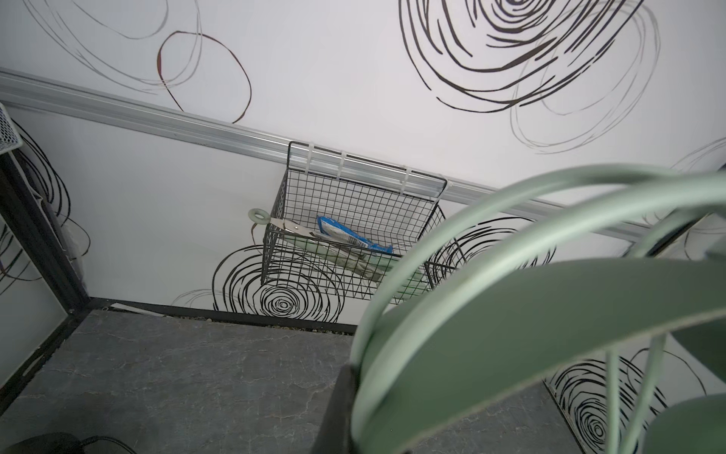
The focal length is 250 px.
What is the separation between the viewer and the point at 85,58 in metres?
0.338

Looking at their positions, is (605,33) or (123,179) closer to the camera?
(605,33)

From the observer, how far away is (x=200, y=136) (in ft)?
1.200

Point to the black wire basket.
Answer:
(354, 204)

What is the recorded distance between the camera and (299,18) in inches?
12.66

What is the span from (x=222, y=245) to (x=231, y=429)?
1.050 feet

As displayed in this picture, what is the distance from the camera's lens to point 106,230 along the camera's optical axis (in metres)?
0.501

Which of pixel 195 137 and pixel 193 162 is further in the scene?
pixel 193 162

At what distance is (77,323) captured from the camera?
1.688ft

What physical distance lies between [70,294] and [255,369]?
1.368ft

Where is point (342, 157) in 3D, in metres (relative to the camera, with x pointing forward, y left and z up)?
(0.389, 0.027, 0.106)

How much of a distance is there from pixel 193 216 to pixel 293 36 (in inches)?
14.09

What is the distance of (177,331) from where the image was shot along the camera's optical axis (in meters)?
0.548

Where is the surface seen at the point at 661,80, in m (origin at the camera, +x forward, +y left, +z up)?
(0.381, -0.453, 0.212)

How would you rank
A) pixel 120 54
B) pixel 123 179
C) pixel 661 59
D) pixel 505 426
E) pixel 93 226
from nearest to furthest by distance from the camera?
pixel 120 54
pixel 661 59
pixel 123 179
pixel 93 226
pixel 505 426

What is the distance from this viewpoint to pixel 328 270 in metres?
0.601

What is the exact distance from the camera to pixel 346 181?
42.2 cm

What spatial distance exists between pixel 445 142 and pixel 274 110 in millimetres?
278
